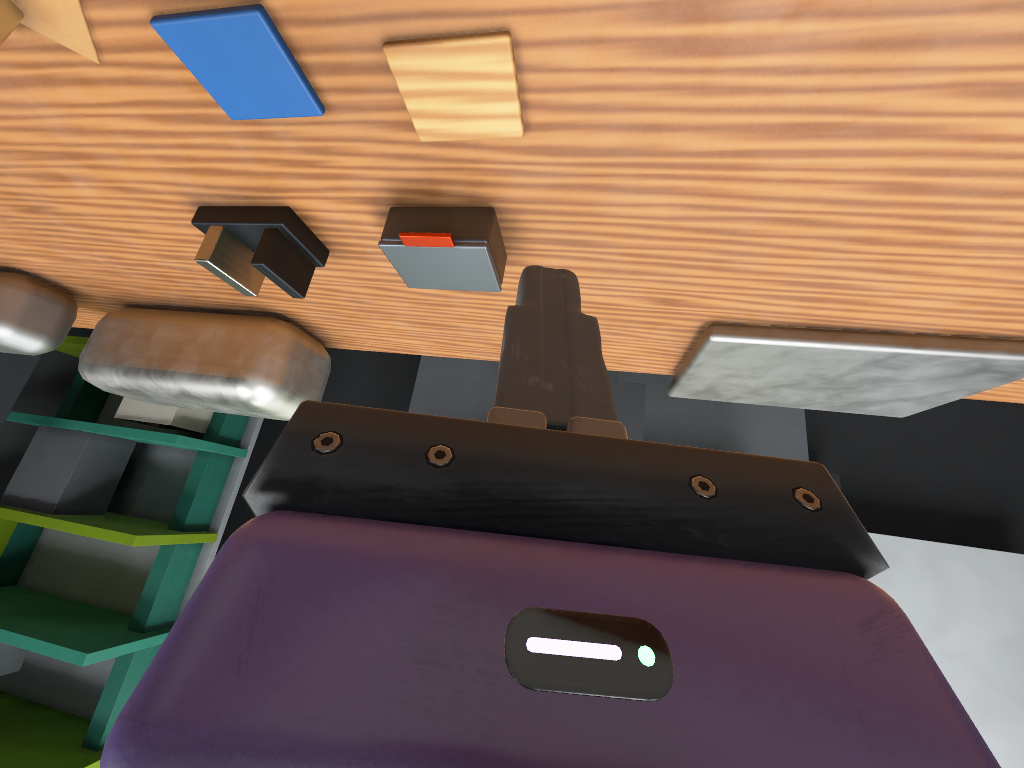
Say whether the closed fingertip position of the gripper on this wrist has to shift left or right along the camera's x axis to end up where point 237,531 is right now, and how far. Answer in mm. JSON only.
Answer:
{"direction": "left", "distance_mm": 48}

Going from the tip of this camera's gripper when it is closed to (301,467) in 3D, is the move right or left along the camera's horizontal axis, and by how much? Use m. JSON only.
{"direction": "left", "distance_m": 0.043}

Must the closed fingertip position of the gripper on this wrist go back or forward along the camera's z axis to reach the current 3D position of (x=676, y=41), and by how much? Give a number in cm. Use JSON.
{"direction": "forward", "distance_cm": 12.1}

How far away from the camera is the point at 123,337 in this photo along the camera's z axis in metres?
0.83

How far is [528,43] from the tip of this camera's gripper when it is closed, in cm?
25.4

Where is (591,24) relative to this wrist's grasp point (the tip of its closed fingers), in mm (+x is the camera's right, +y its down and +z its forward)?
(42, -214, 119)

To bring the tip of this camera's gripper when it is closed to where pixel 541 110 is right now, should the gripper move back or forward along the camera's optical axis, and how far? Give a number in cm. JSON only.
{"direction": "forward", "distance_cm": 18.1}

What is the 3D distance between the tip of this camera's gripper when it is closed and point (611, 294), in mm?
456

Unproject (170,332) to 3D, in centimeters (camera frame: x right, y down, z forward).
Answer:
(-70.9, -10.7, 81.7)

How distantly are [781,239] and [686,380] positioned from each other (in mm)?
371

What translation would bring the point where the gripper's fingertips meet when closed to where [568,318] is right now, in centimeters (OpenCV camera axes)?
(0.4, 1.2, -3.5)

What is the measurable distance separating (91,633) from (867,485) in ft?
14.05

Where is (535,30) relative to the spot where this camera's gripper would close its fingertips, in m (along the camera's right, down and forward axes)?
(0.004, -0.217, 0.127)

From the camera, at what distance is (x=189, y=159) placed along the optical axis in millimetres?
444

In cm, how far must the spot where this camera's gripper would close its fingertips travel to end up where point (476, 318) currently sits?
57.3

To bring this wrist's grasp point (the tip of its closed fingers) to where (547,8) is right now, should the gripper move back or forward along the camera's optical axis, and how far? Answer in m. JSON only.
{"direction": "forward", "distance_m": 0.114}

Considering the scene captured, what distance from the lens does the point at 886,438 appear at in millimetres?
2417

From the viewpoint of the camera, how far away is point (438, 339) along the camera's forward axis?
82.9 cm

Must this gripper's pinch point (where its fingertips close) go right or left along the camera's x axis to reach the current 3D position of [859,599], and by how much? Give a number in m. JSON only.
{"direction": "right", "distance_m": 0.035}

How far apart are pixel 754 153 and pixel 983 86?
133mm
